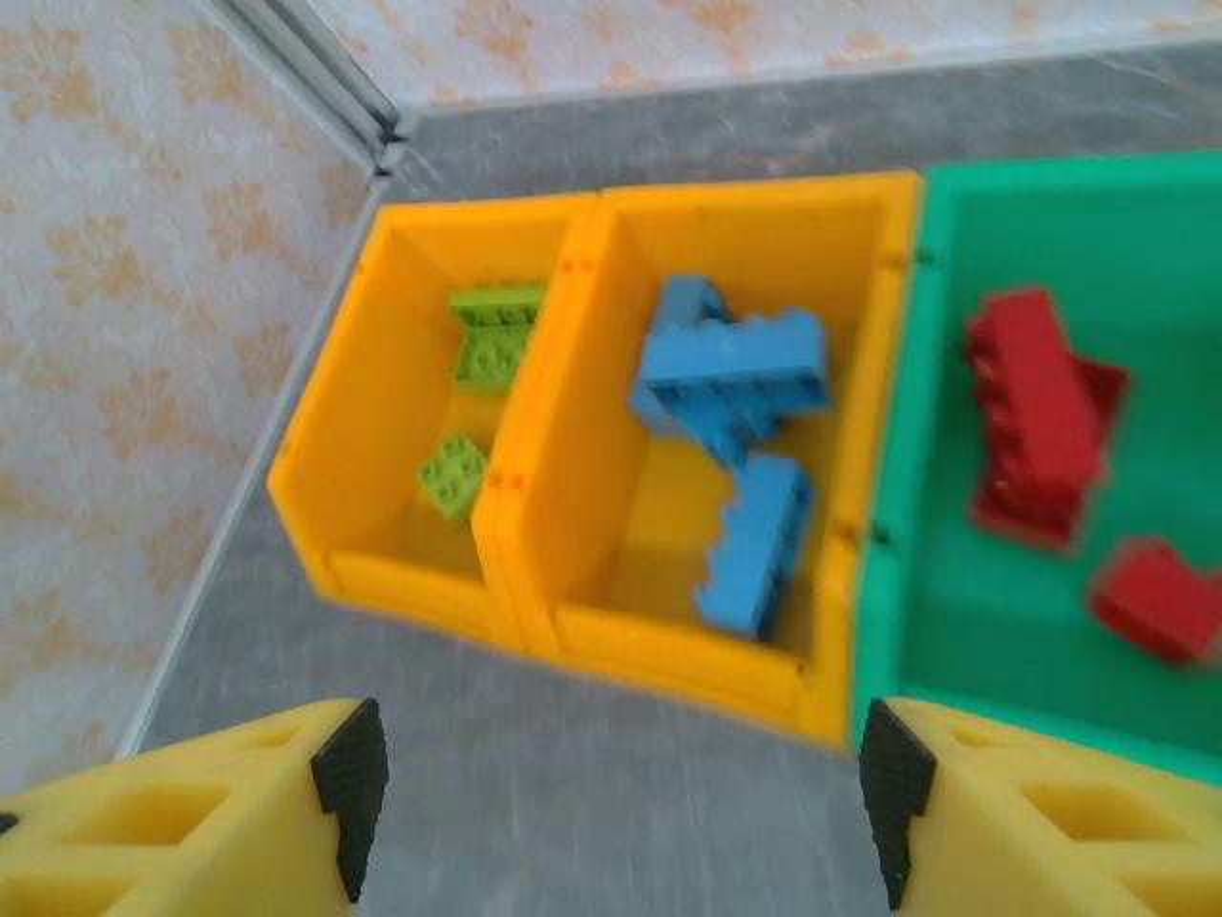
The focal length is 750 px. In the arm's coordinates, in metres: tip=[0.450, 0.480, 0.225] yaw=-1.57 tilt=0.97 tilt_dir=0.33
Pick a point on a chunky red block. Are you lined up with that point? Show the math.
Chunky red block: at (1148, 593)
Going straight down, the gripper lands at: (869, 777)
Offset right in the image ~ 0.088 m
Offset up in the image ~ 0.046 m
Image right, in the arm's axes = (cos(yaw), sin(yaw)) = (cos(-1.57), sin(-1.57)) = (0.001, -1.000)
Image up, in the arm's axes = (-sin(yaw), cos(yaw)) = (1.000, 0.001)
Move = offset right * image right + offset up * image up = 0.088 * (0.001, -1.000) + 0.046 * (1.000, 0.001) = (0.046, -0.088) m
New position = tip + move = (0.450, 0.480) + (0.046, -0.088) = (0.496, 0.392) m
Length of the move = sqrt(0.046**2 + (-0.088)**2) = 0.099 m
Lined up (within 0.02 m)? 0.099 >= 0.02, so no
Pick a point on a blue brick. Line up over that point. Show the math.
Blue brick: at (766, 524)
Going straight down, the gripper lands at: (869, 777)
Offset right in the image ~ -0.019 m
Offset up in the image ~ 0.082 m
Image right, in the arm's axes = (cos(yaw), sin(yaw)) = (cos(-1.57), sin(-1.57)) = (0.001, -1.000)
Image up, in the arm's axes = (-sin(yaw), cos(yaw)) = (1.000, 0.001)
Move = offset right * image right + offset up * image up = -0.019 * (0.001, -1.000) + 0.082 * (1.000, 0.001) = (0.082, 0.019) m
New position = tip + move = (0.450, 0.480) + (0.082, 0.019) = (0.532, 0.499) m
Length of the move = sqrt(0.082**2 + 0.019**2) = 0.084 m
Already lined up (within 0.02 m)? 0.084 >= 0.02, so no
